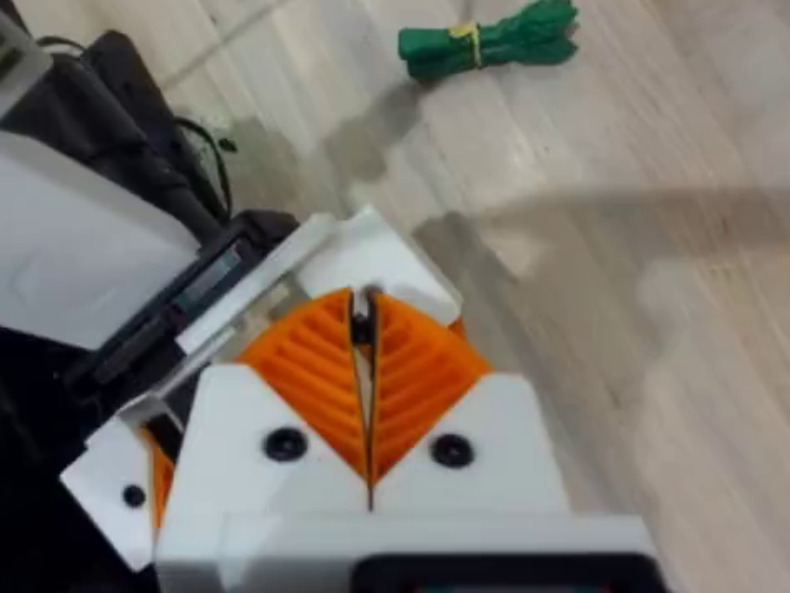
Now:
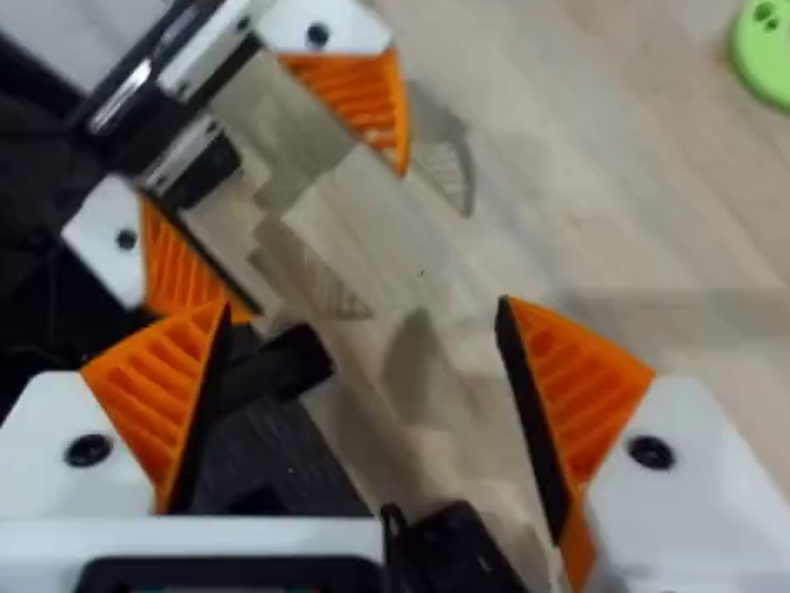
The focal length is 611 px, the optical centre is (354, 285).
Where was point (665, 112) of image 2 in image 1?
[735, 299]
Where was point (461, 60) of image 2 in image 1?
[513, 199]
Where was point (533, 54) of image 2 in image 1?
[596, 207]
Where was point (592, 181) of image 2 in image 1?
[641, 357]
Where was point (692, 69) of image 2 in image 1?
[773, 257]
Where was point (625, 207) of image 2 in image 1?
[673, 392]
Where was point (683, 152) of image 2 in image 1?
[747, 346]
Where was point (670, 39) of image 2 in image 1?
[754, 219]
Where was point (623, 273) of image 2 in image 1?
[660, 458]
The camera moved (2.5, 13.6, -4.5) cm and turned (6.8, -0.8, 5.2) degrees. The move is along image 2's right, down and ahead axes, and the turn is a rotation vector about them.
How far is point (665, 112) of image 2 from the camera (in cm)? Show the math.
In image 1: (735, 299)
Lens distortion: small
Without the rotation = (735, 299) rotated by (-6.8, 0.8, -5.2) degrees = (752, 337)
Shift in y = 337 - 112 = 225 px
Pixels from centre = 337 - 285 = 52 px
Depth = (focal length · move down - pixels from centre · move ahead) / shift = (611 · 13.6 - 52 · (-4.5)) / 225 = (8309.6 - (-234)) / 225 = 8543.6 / 225 = 38.0 cm
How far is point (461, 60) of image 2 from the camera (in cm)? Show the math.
In image 1: (513, 199)
Lens distortion: small
Without the rotation = (513, 199) rotated by (-6.8, 0.8, -5.2) degrees = (515, 258)
Shift in y = 258 - 60 = 198 px
Pixels from centre = 258 - 285 = -27 px
Depth = (focal length · move down - pixels from centre · move ahead) / shift = (611 · 13.6 - (-27) · (-4.5)) / 198 = (8309.6 - 121.5) / 198 = 8188.1 / 198 = 41.4 cm
